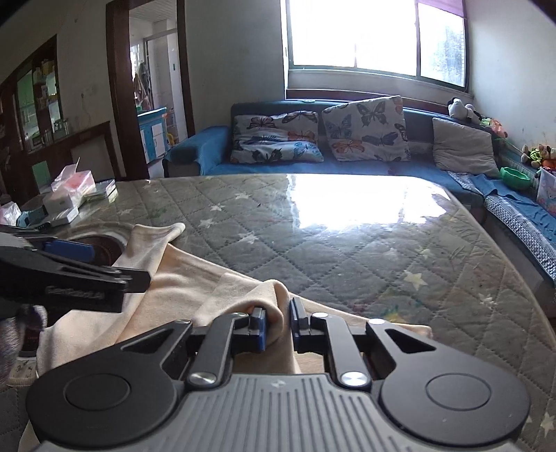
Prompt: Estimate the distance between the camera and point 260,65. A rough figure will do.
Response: Roughly 1665 mm

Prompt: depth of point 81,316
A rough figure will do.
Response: Roughly 178 mm

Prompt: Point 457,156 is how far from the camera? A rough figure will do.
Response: Roughly 1533 mm

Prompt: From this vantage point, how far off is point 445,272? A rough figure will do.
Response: Roughly 245 mm

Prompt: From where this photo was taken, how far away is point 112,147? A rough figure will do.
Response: Roughly 2096 mm

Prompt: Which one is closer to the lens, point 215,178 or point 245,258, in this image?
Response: Point 245,258

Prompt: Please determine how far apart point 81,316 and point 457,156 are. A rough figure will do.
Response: Roughly 2153 mm

